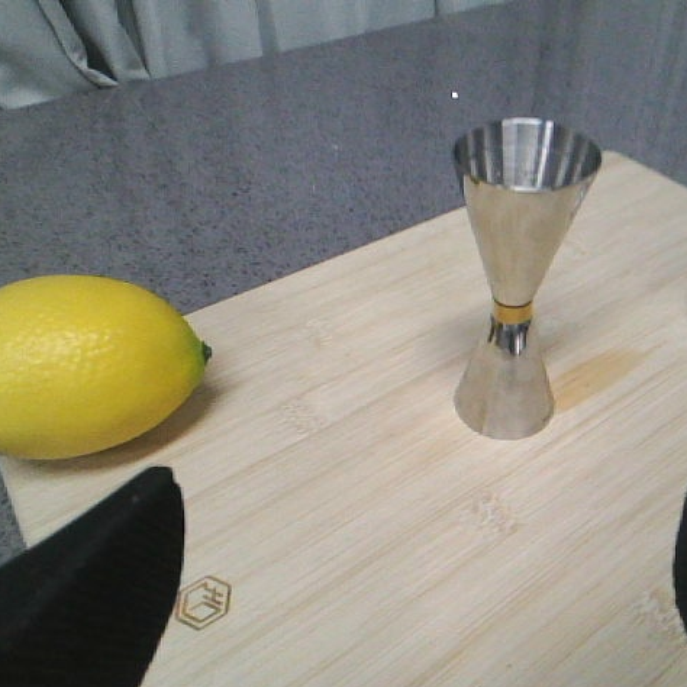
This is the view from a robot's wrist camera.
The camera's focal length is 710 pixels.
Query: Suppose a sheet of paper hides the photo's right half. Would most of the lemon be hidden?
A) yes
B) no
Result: B
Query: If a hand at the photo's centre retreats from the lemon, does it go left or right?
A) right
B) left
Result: A
